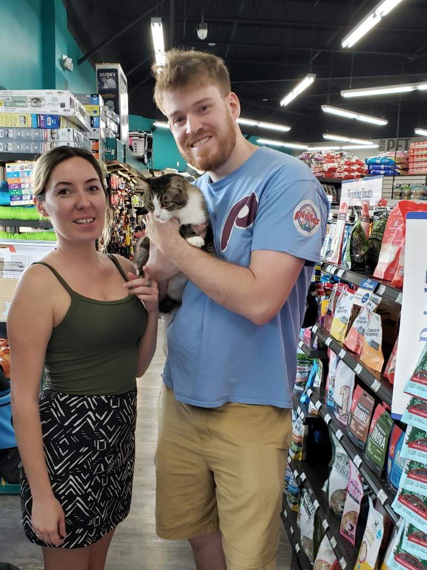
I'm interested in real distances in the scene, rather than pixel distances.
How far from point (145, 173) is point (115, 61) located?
1600 centimetres

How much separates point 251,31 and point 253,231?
15.3 metres

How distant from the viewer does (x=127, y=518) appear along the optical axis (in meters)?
3.22

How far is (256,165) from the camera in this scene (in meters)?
1.70

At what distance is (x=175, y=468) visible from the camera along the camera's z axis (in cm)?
186

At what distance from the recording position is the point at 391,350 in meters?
2.31

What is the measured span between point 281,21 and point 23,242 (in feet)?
39.6

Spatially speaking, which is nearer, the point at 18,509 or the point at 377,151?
the point at 18,509

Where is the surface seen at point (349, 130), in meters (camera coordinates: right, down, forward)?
(5.81, -6.60, 24.38)

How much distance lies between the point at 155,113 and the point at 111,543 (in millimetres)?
21571

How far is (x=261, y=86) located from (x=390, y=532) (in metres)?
19.8

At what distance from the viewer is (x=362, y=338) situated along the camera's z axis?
7.54 feet

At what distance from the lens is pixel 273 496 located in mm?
1683

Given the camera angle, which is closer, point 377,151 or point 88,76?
point 88,76

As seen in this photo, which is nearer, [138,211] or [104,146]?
[138,211]

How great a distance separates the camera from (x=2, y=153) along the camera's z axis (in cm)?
406

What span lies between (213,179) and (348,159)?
8.88 meters

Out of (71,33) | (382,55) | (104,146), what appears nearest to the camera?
(104,146)

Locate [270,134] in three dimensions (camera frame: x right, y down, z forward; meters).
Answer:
(2.65, -7.06, 26.40)

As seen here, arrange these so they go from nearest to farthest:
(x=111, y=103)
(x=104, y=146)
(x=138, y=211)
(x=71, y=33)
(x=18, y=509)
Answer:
(x=138, y=211) → (x=18, y=509) → (x=104, y=146) → (x=111, y=103) → (x=71, y=33)

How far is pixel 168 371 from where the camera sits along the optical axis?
1863 mm

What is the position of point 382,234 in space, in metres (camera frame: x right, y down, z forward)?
(0.74, -0.22, 2.44)

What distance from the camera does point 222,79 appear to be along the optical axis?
1711 mm
